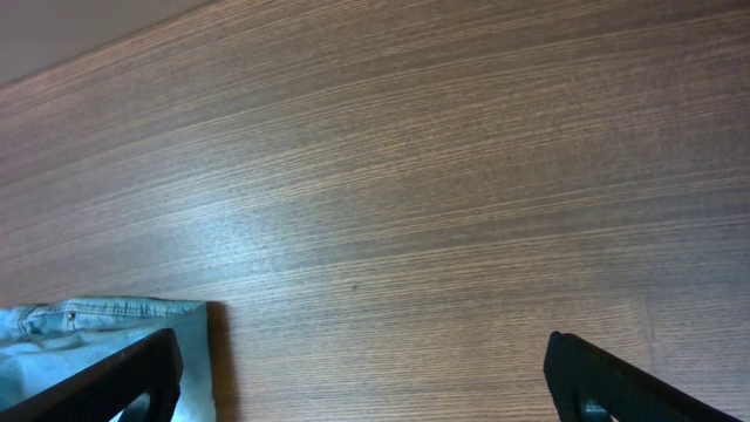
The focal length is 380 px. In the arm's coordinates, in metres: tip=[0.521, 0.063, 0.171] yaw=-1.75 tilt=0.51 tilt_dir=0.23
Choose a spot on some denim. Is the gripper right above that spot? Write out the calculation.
Denim: pixel (61, 335)
Where the gripper would land: (428, 268)
Error right in the image ≈ -0.326 m
Error up in the image ≈ -0.069 m
Image right, in the arm's axes = (cos(yaw), sin(yaw)) = (cos(-1.75), sin(-1.75)) = (-0.178, -0.984)
Image up, in the arm's axes = (-sin(yaw), cos(yaw)) = (0.984, -0.178)
Move = error right × image right + error up × image up = -0.326 × (-0.178, -0.984) + (-0.069) × (0.984, -0.178) = (-0.010, 0.333) m
New position = tip + move = (0.521, 0.063) + (-0.010, 0.333) = (0.511, 0.396) m
Distance to move = √((-0.010)² + 0.333²) = 0.333 m
Lined up (within 0.02 m)? 0.333 ≥ 0.02, so no
